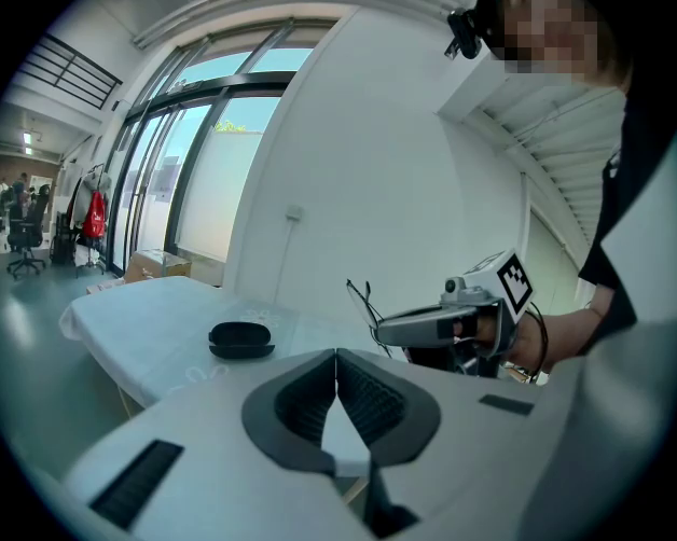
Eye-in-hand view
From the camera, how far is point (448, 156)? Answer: 36.3 inches
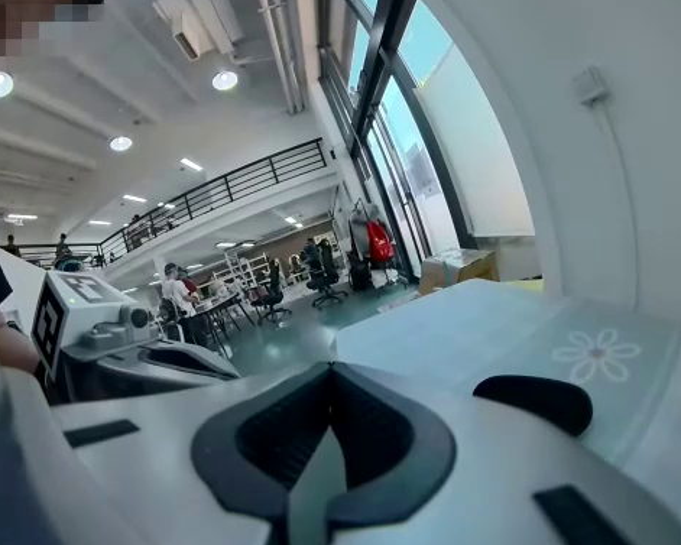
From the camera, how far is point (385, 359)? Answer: 20.6 inches
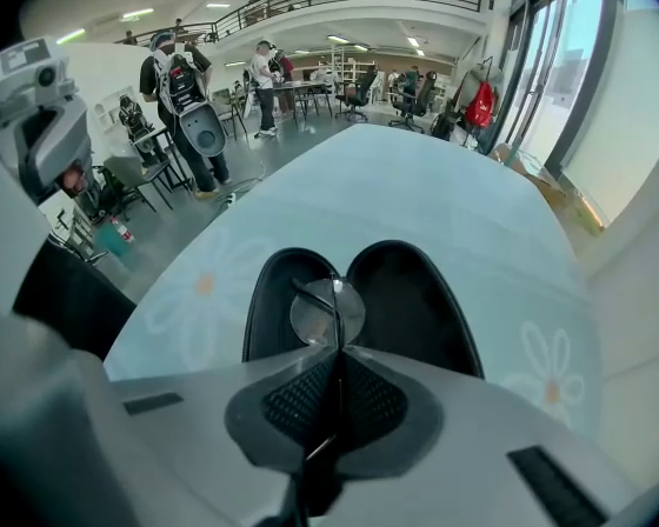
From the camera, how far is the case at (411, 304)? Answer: 4.6 inches
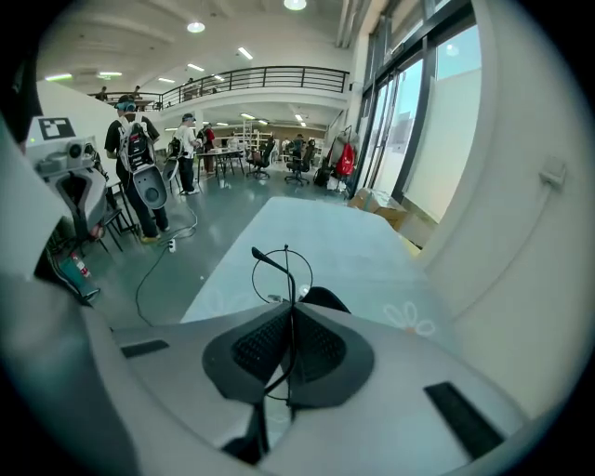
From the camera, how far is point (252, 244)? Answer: 15.1 inches
